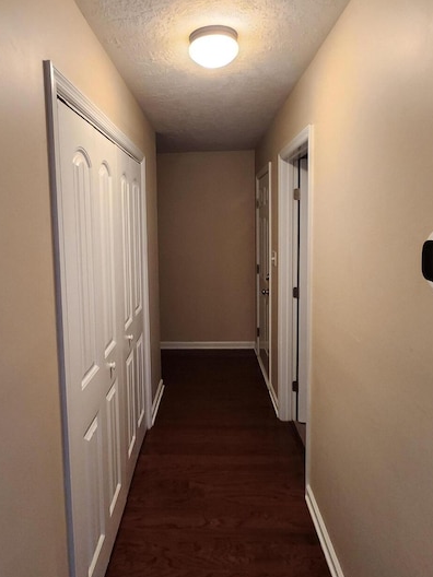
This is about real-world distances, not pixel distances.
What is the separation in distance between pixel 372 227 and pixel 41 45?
116 cm

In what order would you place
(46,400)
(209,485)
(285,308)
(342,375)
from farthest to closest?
(285,308)
(209,485)
(342,375)
(46,400)

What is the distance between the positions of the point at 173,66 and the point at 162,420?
2443 millimetres

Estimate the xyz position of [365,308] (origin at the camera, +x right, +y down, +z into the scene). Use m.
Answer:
(0.52, 0.06, 1.34)

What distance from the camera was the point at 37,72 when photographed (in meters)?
0.92

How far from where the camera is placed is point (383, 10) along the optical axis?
107 centimetres

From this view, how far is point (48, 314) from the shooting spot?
104 cm

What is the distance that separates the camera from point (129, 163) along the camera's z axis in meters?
2.10

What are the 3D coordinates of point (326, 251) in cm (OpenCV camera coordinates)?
(51, -19, 176)

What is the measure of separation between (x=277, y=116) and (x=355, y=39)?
1.53 m

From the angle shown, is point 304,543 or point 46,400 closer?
point 46,400

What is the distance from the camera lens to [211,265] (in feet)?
14.3

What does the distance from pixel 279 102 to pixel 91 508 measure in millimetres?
2546

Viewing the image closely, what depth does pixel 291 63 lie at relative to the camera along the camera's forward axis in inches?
72.0

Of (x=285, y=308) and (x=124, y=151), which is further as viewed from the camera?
(x=285, y=308)

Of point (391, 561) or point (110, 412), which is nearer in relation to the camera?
point (391, 561)

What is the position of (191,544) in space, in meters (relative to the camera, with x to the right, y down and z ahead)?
(-0.13, 1.19, 1.84)

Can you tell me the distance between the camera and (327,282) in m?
1.76

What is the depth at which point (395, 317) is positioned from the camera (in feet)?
3.72

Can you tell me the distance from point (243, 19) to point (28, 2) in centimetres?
84

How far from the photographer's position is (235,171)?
4183 mm

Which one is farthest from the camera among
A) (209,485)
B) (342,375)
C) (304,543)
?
(209,485)

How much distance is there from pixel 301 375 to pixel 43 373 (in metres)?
2.14
